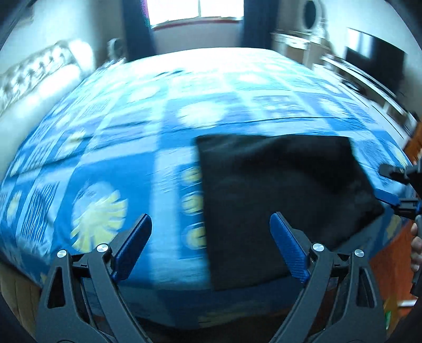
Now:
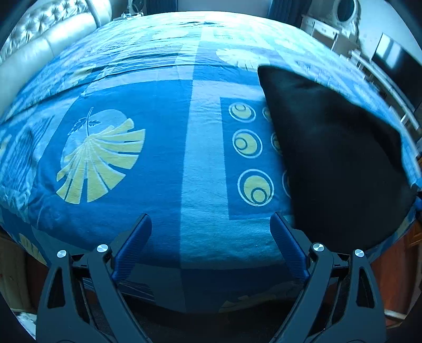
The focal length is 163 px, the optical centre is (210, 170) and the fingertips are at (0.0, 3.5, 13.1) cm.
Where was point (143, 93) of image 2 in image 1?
[121, 168]
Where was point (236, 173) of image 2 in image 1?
[183, 228]
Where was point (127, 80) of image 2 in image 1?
[109, 155]
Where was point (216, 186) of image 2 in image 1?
[171, 237]
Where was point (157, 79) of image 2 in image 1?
[130, 154]
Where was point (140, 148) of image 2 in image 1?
[126, 213]
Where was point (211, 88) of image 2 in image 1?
[170, 157]
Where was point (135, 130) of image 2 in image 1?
[121, 200]
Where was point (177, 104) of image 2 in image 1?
[145, 177]
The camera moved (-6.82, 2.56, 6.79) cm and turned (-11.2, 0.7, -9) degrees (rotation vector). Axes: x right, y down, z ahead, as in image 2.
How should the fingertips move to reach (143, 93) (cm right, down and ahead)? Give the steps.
Match in image 1: (121, 168)
Lens distortion: too large to triangulate
Depth ≈ 19.8 cm
Right of the camera ≈ -9.6 cm
Down from the camera ≈ -11.0 cm
From the fingertips = (right, down, depth) - fingertips = (-9.6, -11.0, 19.8) - (0.0, 3.5, 13.1) = (-9.6, -14.5, 6.7) cm
Between the fingers? no
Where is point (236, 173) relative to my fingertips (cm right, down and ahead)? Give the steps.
Match in image 1: (183, 228)
Lens distortion: small
Without the rotation = (183, 228) rotated by (11.2, -0.7, 9) degrees = (176, 189)
Disparity in x = 176 - 236 = -60 px
Pixels from centre = 176 - 210 = -34 px
Depth = (focal length * move right - pixels from centre * move ahead) / disparity = (163 * (-6.82) - (-34) * 6.79) / (-60) = (-1111.66 - (-230.86)) / (-60) = -880.8 / (-60) = 14.7 cm
Right of the camera = (x - centre x) * depth / focal length = (236 - 210) * 14.7 / 163 = 2.3 cm
Down from the camera = (y - centre y) * depth / focal length = (173 - 170) * 14.7 / 163 = 0.3 cm
From the fingertips = (right, down, depth) - fingertips = (2.3, 0.3, 14.7) - (0.0, 3.5, 13.1) = (2.3, -3.2, 1.6) cm
Between the fingers? no
